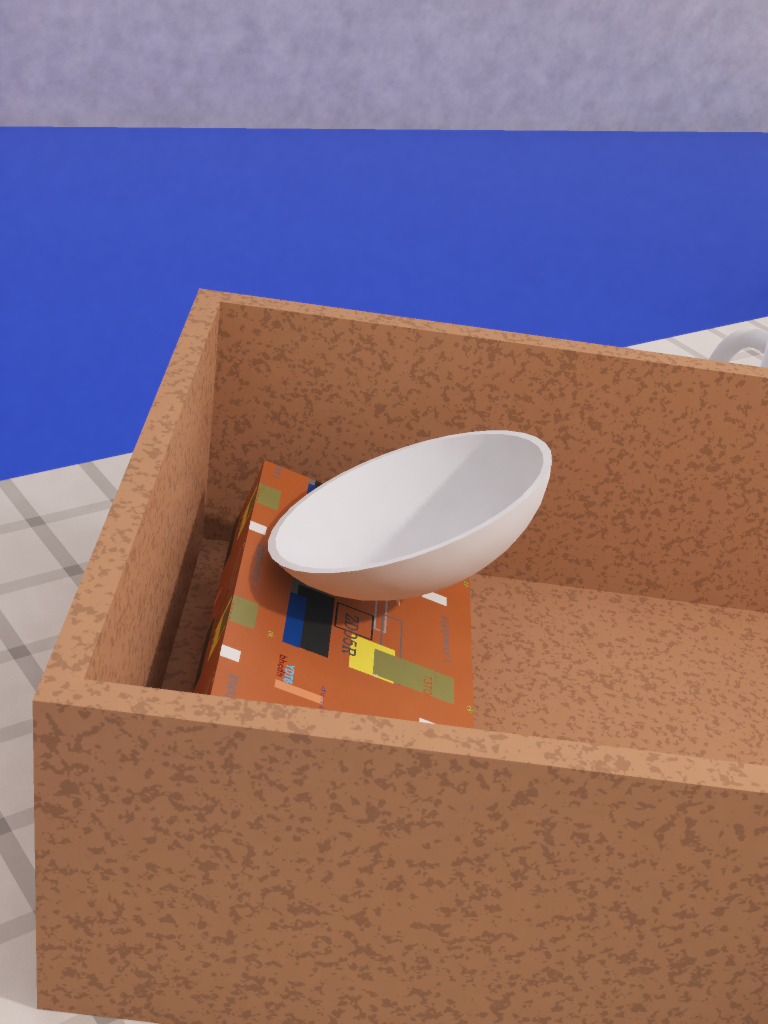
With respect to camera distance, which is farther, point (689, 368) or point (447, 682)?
point (689, 368)

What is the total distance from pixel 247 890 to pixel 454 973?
0.065m

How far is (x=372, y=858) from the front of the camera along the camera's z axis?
1.131ft

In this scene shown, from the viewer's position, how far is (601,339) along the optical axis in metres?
2.725

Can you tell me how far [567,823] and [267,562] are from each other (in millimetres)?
183

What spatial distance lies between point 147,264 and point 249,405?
2275mm

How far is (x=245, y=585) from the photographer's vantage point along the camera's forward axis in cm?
46.5

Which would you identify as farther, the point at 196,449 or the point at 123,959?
the point at 196,449

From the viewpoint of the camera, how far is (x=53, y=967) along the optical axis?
0.373 m

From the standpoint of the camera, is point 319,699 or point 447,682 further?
point 447,682

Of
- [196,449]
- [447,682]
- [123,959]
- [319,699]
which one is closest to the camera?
[123,959]

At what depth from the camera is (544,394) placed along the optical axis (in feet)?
1.798

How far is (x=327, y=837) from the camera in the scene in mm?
341

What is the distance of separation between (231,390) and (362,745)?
261 mm

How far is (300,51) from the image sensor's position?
3563mm

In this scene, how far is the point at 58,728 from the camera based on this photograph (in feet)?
1.064

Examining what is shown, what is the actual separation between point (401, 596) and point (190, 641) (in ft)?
0.392

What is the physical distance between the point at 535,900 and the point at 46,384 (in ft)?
6.632

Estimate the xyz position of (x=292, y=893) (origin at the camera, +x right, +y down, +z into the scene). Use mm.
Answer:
(-25, 103, 353)

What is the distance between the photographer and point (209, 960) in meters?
0.369

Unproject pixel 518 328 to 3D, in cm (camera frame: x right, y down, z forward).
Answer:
(28.0, -38.3, 271.6)

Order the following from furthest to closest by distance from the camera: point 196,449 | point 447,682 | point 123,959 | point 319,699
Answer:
point 196,449
point 447,682
point 319,699
point 123,959

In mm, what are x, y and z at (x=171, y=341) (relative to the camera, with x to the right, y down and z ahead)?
(-400, -321, 2449)
